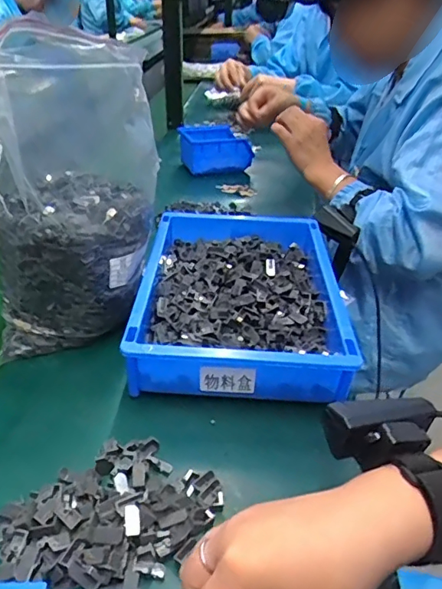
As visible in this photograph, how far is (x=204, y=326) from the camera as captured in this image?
0.506 metres

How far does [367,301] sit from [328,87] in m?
0.822

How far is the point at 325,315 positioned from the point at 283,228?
7.59 inches

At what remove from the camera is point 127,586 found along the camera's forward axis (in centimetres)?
31.6

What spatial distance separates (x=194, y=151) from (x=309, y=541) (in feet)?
2.905

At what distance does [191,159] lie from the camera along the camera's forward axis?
3.458 feet

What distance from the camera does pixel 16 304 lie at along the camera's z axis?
1.669 feet

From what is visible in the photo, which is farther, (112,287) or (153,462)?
(112,287)

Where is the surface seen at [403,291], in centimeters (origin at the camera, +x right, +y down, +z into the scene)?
(29.7, -0.4, 83.1)

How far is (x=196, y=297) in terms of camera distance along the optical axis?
1.800 feet

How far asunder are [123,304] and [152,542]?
0.257 metres

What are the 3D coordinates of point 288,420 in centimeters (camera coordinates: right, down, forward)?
(6.2, 11.6, 45.9)

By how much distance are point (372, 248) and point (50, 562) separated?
0.553 meters

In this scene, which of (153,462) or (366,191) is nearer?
(153,462)

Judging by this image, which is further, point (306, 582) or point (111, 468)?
point (111, 468)

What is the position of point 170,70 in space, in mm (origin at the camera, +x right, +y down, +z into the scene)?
(-127, -555, 1254)

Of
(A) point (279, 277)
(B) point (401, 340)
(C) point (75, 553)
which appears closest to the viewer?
(C) point (75, 553)

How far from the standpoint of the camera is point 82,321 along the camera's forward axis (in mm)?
516

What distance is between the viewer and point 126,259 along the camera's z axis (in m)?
0.499

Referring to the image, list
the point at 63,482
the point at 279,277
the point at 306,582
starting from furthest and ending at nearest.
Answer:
the point at 279,277 > the point at 63,482 > the point at 306,582

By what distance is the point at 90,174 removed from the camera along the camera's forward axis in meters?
0.569

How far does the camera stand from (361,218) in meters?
0.709

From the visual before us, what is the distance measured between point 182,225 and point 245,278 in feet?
0.511
